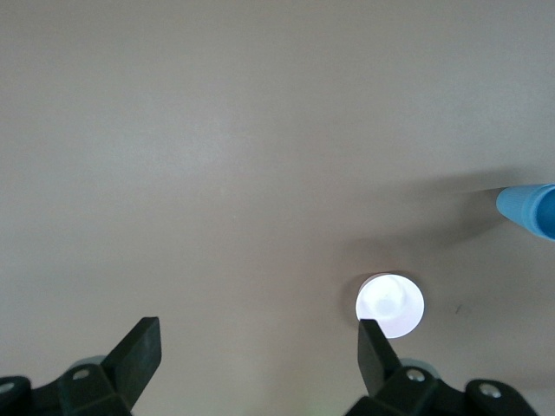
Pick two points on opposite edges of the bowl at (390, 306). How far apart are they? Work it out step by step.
Physical size ≈ 12.0 cm
Edge pixels: (362, 285), (419, 322)
Apparent size = √((419 − 362)² + (322 − 285)²) = 68 px
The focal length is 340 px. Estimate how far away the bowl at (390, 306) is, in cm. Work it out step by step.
Distance from the camera = focal length × physical size / apparent size = 340 × 12.0 / 68 = 60.0 cm
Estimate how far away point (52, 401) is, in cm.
10.0
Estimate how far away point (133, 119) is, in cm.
61.0
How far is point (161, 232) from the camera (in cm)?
63.6
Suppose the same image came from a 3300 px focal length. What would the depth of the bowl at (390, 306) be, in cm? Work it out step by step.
Distance from the camera = focal length × physical size / apparent size = 3300 × 12.0 / 68 = 582.4 cm
